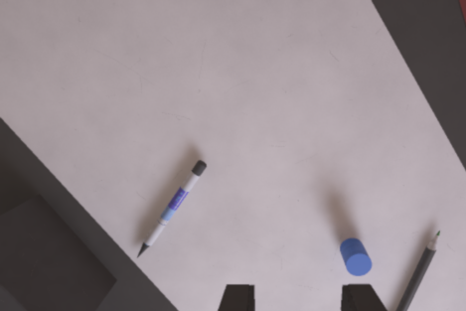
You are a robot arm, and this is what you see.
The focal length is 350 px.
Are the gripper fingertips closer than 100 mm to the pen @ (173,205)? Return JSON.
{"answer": false}
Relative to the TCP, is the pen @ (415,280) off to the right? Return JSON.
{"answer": true}
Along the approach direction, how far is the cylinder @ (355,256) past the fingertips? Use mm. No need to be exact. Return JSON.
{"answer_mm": 138}
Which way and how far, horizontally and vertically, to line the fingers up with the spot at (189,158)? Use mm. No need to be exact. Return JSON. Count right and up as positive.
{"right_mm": -70, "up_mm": 5}
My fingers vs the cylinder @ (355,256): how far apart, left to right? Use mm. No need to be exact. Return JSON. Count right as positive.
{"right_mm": 58}
